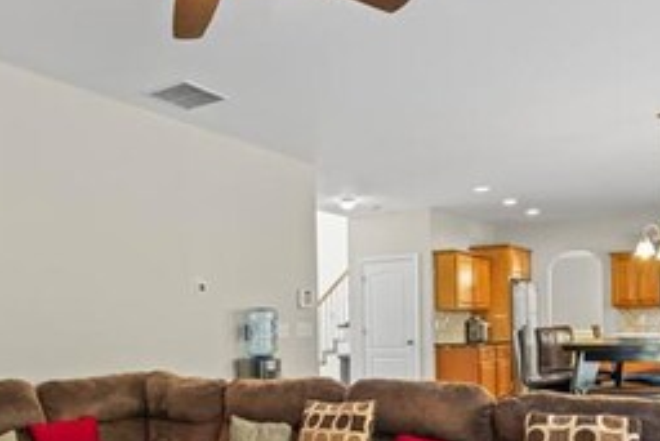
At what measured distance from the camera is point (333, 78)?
4.22 metres

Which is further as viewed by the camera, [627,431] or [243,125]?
[243,125]

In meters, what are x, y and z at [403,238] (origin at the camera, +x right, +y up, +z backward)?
(1.00, -0.29, -8.77)

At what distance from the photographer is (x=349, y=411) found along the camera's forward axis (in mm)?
3263

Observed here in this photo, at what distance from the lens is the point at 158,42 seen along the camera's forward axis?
12.3 feet

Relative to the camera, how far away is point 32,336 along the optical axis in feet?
13.3

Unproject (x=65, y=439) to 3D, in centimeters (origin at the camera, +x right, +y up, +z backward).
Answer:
(-146, -124, -365)

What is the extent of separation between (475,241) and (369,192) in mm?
2896

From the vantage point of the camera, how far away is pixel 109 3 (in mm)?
3339

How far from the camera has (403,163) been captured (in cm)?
624

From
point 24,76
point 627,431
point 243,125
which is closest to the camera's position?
point 627,431

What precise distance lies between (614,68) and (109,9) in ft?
9.19

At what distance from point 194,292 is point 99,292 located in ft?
2.73

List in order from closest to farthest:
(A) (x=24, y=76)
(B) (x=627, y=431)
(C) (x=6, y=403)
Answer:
(B) (x=627, y=431), (C) (x=6, y=403), (A) (x=24, y=76)

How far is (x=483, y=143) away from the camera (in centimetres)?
556

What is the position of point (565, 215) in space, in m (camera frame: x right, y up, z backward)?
(3.36, 0.02, -9.30)

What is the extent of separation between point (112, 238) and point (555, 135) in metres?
3.46

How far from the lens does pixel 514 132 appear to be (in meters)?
5.29

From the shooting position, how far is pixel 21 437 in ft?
11.7

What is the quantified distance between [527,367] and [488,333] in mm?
3349

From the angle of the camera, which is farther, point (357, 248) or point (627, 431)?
point (357, 248)

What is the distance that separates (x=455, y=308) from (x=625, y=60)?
4861 millimetres

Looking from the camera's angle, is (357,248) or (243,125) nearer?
(243,125)
